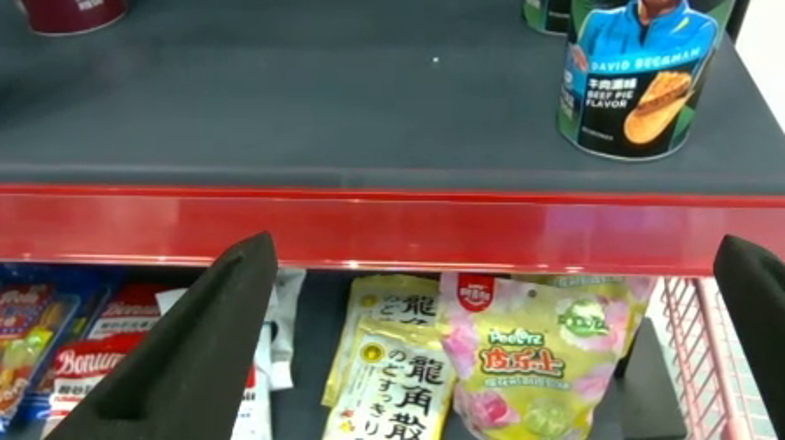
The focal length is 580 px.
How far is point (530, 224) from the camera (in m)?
0.273
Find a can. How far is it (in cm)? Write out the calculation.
Pixel: (651, 2)
Edge pixels: (568, 44), (707, 62)
Size in the image = sqrt((707 - 568)^2 + (62 - 44)^2) = 140 px
Physical size: about 5.9 cm
Distance = focal length * physical size / size in the image = 580 * 5.9 / 140 = 24.4 cm
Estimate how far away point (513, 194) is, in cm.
27.1
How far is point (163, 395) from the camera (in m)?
0.078
